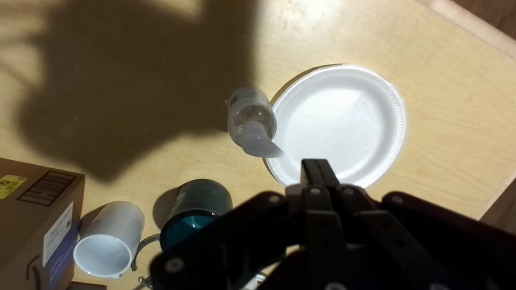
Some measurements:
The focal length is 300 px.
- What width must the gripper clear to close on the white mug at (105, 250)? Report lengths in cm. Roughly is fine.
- 7cm
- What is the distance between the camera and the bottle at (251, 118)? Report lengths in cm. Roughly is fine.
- The camera is 33cm from the bottle at (251, 118).
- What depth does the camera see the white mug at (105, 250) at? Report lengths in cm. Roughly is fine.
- Maybe 43cm.
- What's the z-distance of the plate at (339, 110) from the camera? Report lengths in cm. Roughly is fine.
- Maybe 45cm.
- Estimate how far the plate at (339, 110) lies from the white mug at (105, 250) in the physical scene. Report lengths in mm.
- Best guess: 403mm.
